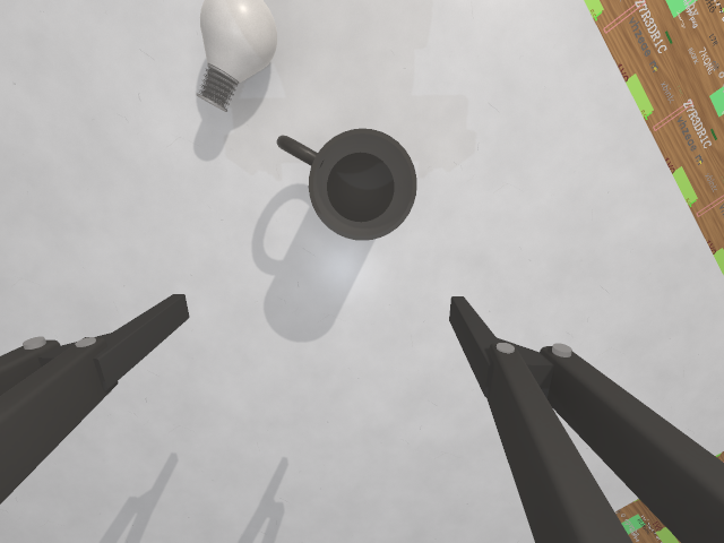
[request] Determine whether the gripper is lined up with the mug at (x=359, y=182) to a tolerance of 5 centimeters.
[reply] yep
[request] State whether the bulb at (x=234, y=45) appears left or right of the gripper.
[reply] left
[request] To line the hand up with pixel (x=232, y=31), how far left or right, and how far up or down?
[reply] left by 8.0 centimeters; up by 14.2 centimeters
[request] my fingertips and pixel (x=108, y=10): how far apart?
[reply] 34.1 centimeters
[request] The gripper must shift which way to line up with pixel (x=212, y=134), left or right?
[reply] left
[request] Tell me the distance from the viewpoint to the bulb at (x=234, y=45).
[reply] 24.3 centimeters
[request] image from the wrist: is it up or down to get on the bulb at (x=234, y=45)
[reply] up
